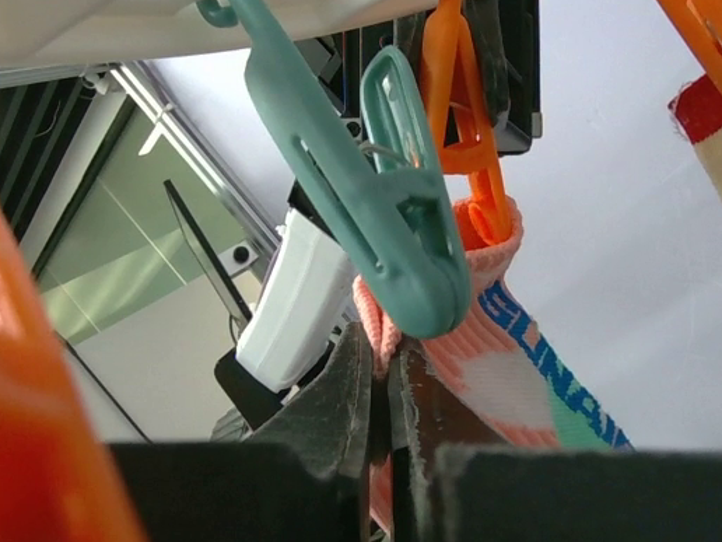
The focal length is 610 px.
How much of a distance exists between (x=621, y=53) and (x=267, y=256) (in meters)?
0.516

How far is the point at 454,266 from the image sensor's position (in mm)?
103

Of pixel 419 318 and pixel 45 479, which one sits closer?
pixel 45 479

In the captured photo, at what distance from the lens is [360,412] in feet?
0.289

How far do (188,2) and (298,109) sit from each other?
2.8cm

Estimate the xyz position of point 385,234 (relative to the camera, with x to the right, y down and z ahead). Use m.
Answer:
(0.004, -0.006, 0.098)

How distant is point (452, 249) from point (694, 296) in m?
0.631

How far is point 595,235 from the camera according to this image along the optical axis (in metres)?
0.660

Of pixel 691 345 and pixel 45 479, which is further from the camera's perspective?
pixel 691 345

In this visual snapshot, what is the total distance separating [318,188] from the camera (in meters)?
0.104

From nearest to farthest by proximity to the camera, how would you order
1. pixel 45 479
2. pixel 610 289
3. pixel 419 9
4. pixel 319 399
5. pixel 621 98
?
1. pixel 45 479
2. pixel 319 399
3. pixel 419 9
4. pixel 621 98
5. pixel 610 289

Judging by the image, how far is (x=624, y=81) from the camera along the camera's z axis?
22.97 inches

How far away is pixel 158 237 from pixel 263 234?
99.47 inches

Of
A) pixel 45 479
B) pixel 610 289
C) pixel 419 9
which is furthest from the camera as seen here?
pixel 610 289

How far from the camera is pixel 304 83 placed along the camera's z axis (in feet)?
0.328

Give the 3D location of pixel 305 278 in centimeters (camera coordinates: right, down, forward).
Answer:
(-3.6, 0.4, 40.6)

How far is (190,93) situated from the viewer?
0.846 m

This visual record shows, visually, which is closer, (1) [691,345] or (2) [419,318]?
(2) [419,318]

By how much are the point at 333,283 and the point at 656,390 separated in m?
0.491

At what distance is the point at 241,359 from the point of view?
1.596ft

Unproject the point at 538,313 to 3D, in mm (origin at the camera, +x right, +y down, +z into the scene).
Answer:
(217, 51, 733)

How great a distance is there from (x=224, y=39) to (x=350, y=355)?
0.064 m

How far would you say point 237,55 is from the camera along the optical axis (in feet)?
2.561
